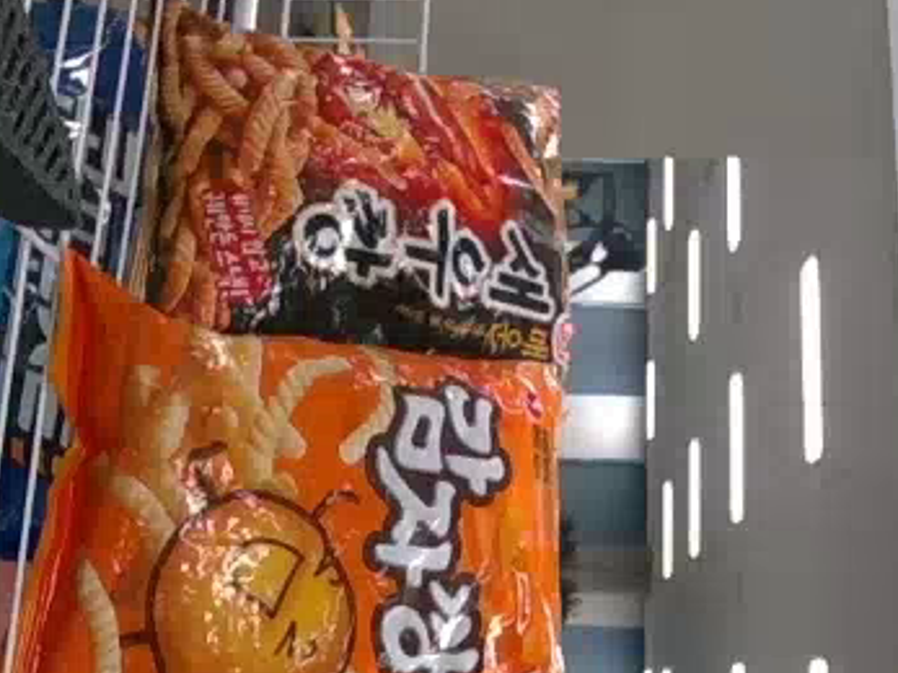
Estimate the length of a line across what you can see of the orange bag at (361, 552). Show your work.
Real size ~ 20.3 cm
Endpoints: (51, 497), (558, 588)
Size in the image = sqrt((558 - 51)**2 + (588 - 497)**2) = 515 px
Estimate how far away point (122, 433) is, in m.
0.344
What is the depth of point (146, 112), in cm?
42.5
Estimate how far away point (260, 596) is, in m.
0.358
